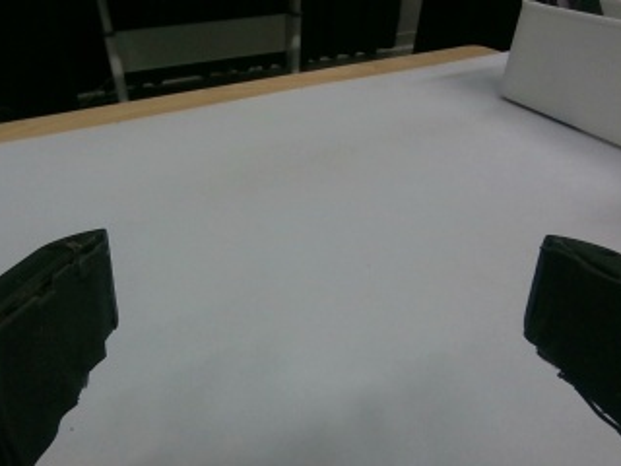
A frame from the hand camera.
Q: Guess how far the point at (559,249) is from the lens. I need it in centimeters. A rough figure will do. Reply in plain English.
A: The camera is separated from the point at (559,249) by 8 centimeters.
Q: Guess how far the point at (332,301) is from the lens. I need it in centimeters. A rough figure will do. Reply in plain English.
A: The camera is separated from the point at (332,301) by 23 centimeters.
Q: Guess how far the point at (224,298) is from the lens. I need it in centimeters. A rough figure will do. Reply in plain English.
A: The camera is separated from the point at (224,298) by 22 centimeters.
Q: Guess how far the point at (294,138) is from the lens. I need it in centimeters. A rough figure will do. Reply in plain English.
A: The camera is separated from the point at (294,138) by 37 centimeters.
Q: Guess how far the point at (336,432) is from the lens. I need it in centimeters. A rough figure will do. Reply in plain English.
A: The camera is separated from the point at (336,432) by 17 centimeters.
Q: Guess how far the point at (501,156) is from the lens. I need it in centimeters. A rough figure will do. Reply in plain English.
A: The camera is separated from the point at (501,156) by 37 centimeters.
